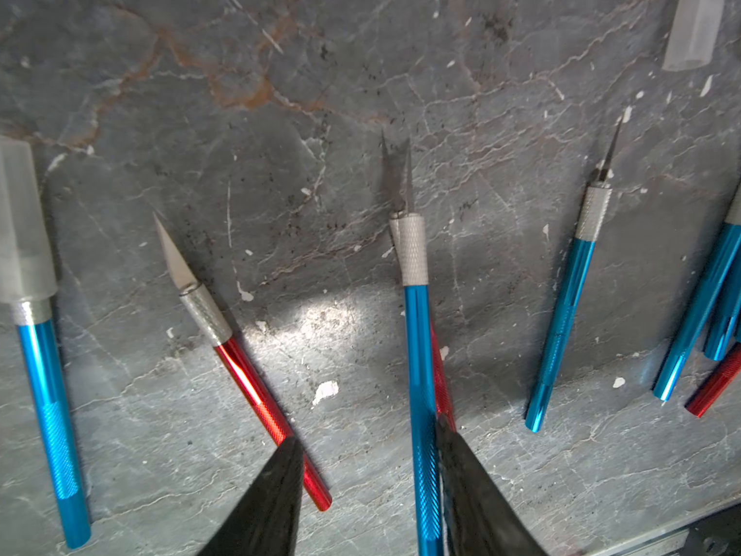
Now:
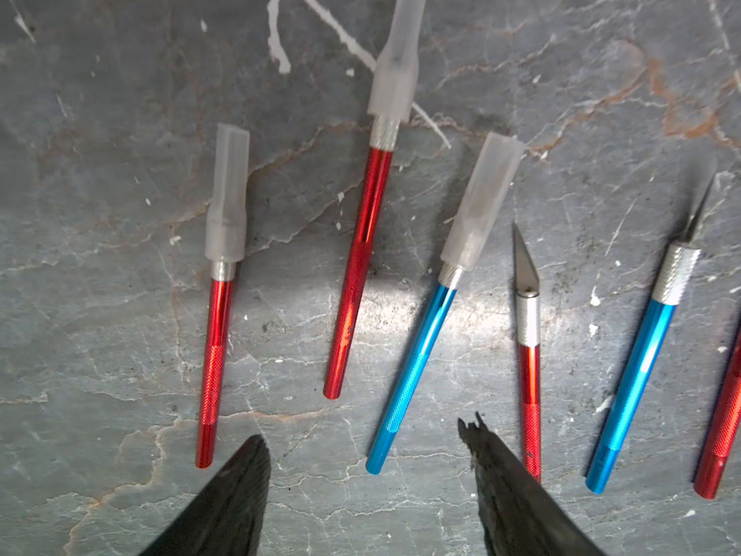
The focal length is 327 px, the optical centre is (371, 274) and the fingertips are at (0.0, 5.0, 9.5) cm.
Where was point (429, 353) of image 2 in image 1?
[66, 400]
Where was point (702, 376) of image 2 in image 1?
[400, 343]
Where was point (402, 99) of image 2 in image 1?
out of view
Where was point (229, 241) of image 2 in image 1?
out of view
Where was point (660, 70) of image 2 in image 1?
[175, 36]
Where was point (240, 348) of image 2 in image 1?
out of view
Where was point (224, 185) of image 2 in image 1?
out of view
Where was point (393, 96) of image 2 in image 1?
out of view
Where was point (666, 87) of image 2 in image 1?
[194, 55]
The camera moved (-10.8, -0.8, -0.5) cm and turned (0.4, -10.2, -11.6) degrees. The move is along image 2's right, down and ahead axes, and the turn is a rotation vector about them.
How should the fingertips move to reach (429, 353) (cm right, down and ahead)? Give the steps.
Same point in image 1: (66, 400)
Lens distortion: small
Without the rotation = (66, 400) rotated by (-0.4, 10.2, 11.6) degrees = (144, 335)
Disparity in x = 144 − 429 = -285 px
Pixels from centre = 144 − 371 = -227 px
Depth = (focal length × move right − pixels from centre × move ahead) / disparity = (327 × (-10.8) − (-227) × (-0.5)) / (-285) = (-3531.6 − 113.5) / (-285) = -3645.1 / (-285) = 12.8 cm
Right of the camera ≈ 2.2 cm
Down from the camera ≈ 2.9 cm
From the fingertips = (right, down, depth) − fingertips = (2.2, 2.9, 12.8) − (0.0, 5.0, 9.5) = (2.2, -2.1, 3.3) cm
If I closed now, would that point be between the fingertips? no
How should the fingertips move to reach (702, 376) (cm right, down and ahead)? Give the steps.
Same point in image 1: (400, 343)
Lens distortion: small
Without the rotation = (400, 343) rotated by (-0.4, 10.2, 11.6) degrees = (445, 358)
Disparity in x = 445 − 702 = -257 px
Pixels from centre = 445 − 371 = 74 px
Depth = (focal length × move right − pixels from centre × move ahead) / disparity = (327 × (-10.8) − 74 × (-0.5)) / (-257) = (-3531.6 − (-37)) / (-257) = -3494.6 / (-257) = 13.6 cm
Right of the camera ≈ 13.8 cm
Down from the camera ≈ 4.0 cm
From the fingertips = (right, down, depth) − fingertips = (13.8, 4.0, 13.6) − (0.0, 5.0, 9.5) = (13.8, -1.0, 4.1) cm
If I closed now, would that point be between the fingertips? no
